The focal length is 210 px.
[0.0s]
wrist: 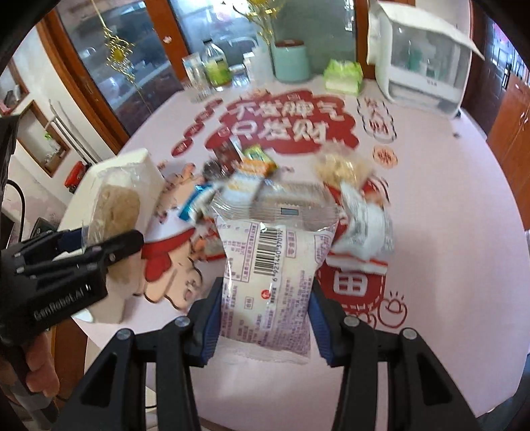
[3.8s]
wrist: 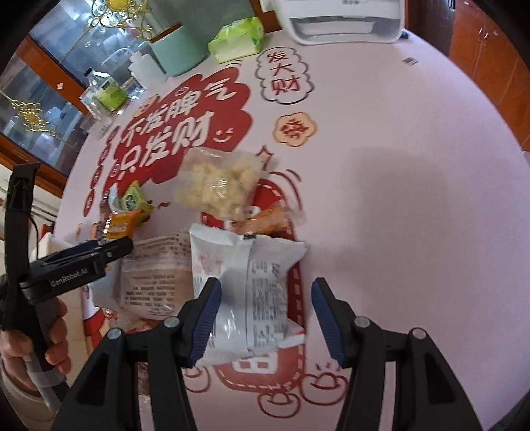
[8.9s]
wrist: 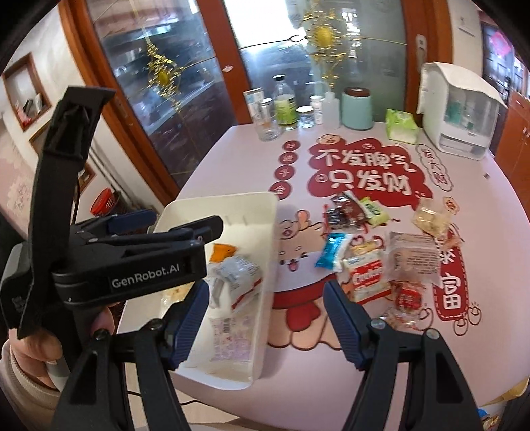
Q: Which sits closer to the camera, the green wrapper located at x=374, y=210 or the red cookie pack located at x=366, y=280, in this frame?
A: the red cookie pack
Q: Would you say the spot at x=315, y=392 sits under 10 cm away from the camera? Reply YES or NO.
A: NO
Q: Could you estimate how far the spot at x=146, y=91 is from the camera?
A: approximately 74 cm
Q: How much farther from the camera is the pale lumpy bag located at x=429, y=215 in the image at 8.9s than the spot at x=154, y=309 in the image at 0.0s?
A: 6 cm
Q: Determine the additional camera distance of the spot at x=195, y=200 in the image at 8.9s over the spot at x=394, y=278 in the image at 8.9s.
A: approximately 13 cm
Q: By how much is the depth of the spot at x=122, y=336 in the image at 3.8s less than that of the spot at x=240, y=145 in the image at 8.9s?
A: 60 cm
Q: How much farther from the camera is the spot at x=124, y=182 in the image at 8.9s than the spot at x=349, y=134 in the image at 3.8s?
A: 103 cm
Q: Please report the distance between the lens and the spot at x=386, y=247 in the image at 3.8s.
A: approximately 15 cm
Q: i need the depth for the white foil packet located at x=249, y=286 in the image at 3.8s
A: approximately 12 cm
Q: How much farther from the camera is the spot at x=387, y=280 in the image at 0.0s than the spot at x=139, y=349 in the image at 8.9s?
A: 15 cm
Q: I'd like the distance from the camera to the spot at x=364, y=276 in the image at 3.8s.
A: approximately 15 cm
